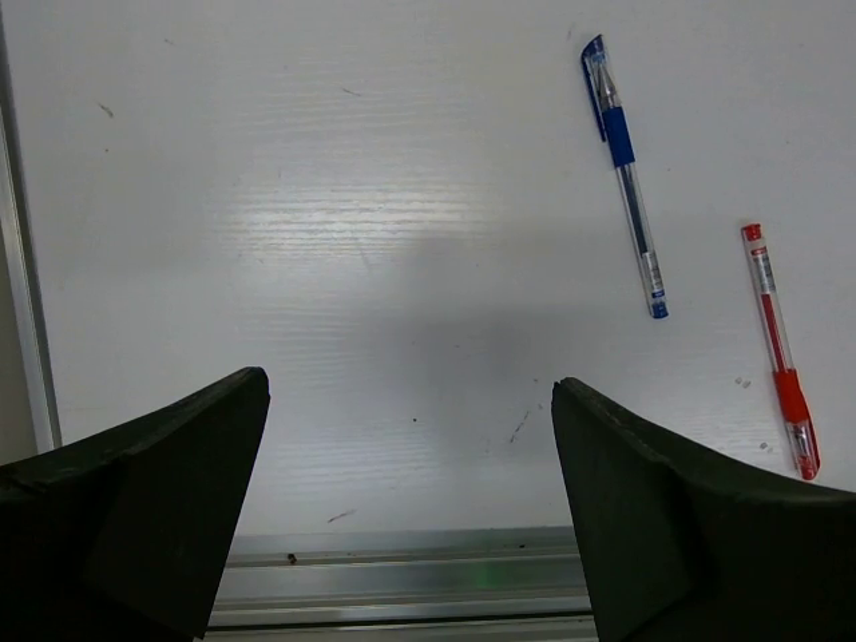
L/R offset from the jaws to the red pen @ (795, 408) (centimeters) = right: 21.1
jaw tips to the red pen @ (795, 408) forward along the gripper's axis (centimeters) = 6.9
